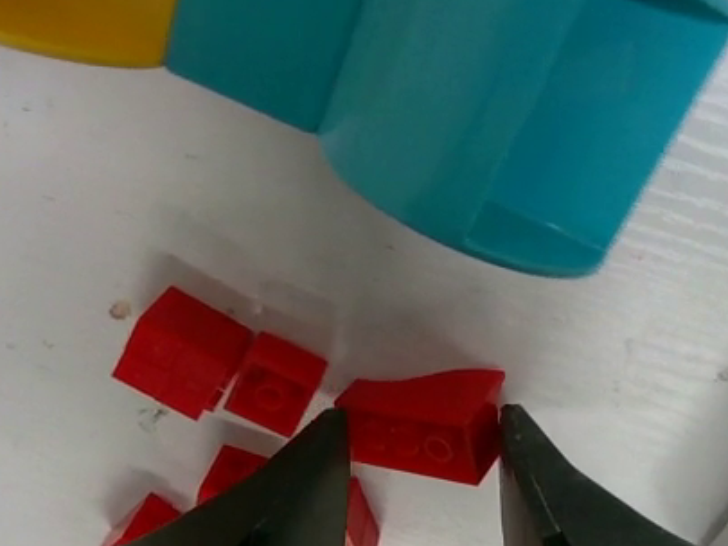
The distance from the camera to point (284, 245) is 15 centimeters.
The distance from the camera to point (286, 471) is 11 centimeters.
The distance from the camera to point (497, 473) is 16 centimeters.
The distance from the camera to point (137, 466) is 18 centimeters.
The distance from the camera to point (669, 133) is 8 centimeters.
The distance from the camera to point (132, 273) is 15 centimeters.
